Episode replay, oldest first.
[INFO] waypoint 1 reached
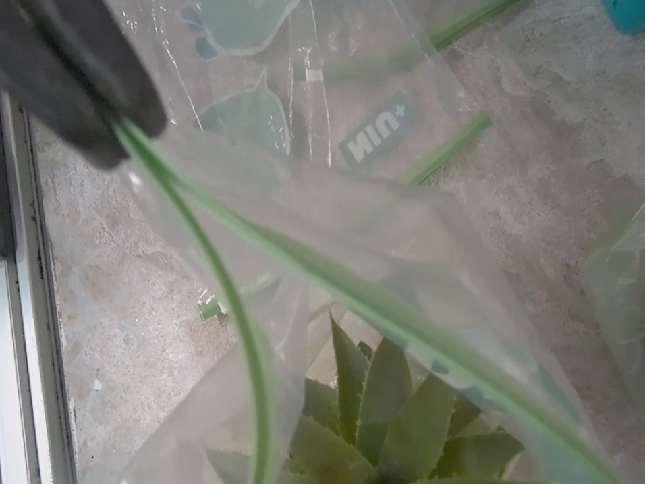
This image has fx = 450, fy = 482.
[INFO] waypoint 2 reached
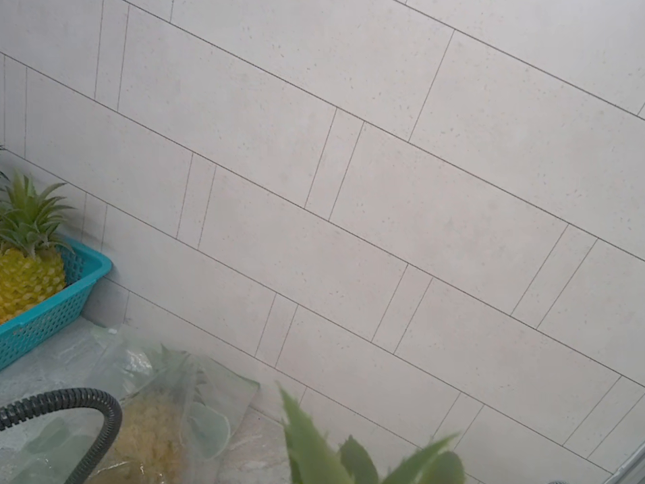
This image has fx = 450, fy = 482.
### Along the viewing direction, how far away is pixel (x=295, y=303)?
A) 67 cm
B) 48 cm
A) 67 cm

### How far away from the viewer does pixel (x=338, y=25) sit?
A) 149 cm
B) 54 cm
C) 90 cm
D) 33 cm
B) 54 cm

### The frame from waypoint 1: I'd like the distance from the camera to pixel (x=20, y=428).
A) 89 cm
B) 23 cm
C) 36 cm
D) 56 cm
C) 36 cm

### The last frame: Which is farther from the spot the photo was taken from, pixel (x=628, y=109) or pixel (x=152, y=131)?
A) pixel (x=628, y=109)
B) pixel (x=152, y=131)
B) pixel (x=152, y=131)

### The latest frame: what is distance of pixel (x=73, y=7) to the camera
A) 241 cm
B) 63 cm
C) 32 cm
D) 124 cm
B) 63 cm

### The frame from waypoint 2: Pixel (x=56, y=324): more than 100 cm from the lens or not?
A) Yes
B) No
B) No

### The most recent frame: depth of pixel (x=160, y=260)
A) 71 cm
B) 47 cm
A) 71 cm

